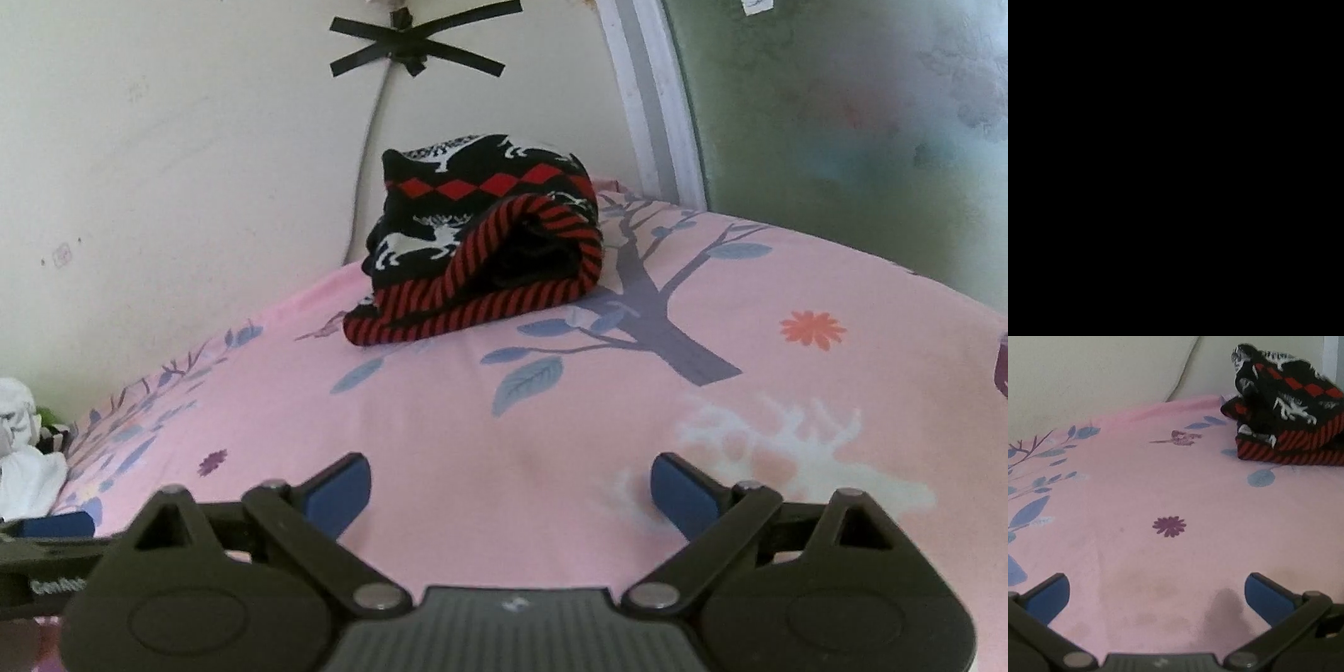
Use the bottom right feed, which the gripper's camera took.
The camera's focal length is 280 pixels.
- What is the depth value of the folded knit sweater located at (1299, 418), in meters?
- Maybe 0.260 m.
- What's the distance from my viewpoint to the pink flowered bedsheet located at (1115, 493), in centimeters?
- About 25.6 cm.
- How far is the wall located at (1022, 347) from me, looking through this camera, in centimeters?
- Around 31.5 cm.
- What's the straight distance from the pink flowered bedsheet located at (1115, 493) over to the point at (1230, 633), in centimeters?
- Straight line: 16.5 cm.
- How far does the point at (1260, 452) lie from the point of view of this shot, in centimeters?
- I'd say 28.1 cm.
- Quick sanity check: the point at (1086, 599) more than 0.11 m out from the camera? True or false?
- true
